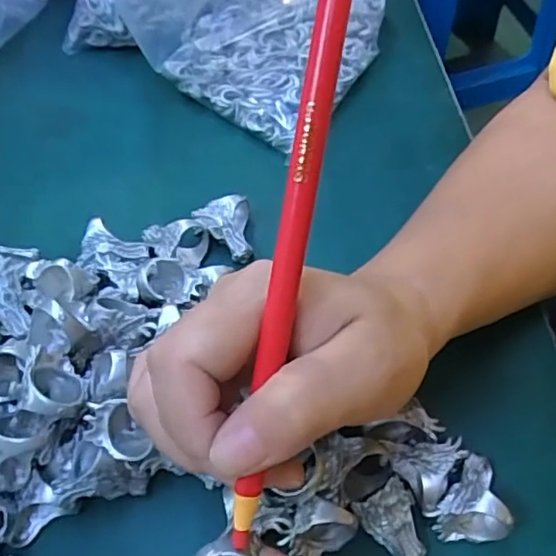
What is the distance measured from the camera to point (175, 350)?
0.164m

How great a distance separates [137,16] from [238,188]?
0.157 meters

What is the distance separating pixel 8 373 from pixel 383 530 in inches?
7.11

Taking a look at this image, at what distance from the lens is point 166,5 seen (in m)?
0.423

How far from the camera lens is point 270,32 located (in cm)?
39.8

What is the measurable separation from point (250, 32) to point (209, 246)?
0.157 meters

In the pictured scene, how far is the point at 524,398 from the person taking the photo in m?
0.290

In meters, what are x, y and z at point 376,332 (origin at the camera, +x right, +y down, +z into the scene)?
(0.031, 0.018, 0.179)

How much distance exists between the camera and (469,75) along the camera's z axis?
42.85 inches

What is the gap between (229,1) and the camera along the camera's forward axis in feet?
1.376

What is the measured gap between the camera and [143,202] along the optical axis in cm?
37.5

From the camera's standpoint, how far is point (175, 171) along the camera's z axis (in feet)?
1.275

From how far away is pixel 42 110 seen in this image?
435 millimetres

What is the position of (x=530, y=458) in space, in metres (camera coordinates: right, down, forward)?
(0.122, 0.087, 0.271)

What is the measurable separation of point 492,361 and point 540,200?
0.294 feet

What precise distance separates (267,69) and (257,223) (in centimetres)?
10.8

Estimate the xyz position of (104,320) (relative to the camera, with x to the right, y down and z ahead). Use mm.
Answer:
(-80, 21, 276)
